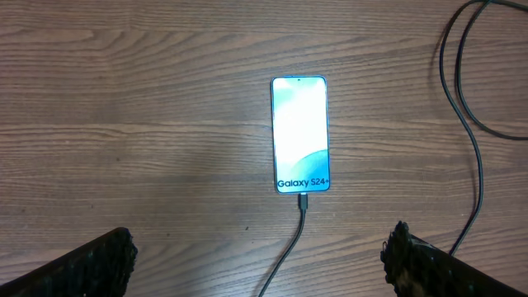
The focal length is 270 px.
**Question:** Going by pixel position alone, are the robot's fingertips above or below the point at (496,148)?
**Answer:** The robot's fingertips appear below the point at (496,148) in the image.

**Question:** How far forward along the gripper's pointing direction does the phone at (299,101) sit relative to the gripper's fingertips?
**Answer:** Close to 28.3 cm.

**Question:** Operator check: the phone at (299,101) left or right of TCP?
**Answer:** Right for the phone at (299,101).

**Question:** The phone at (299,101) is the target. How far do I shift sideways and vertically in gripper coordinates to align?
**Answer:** Go 4.7 cm right and 3.0 cm down.

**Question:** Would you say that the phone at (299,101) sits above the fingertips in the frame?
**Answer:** Yes.

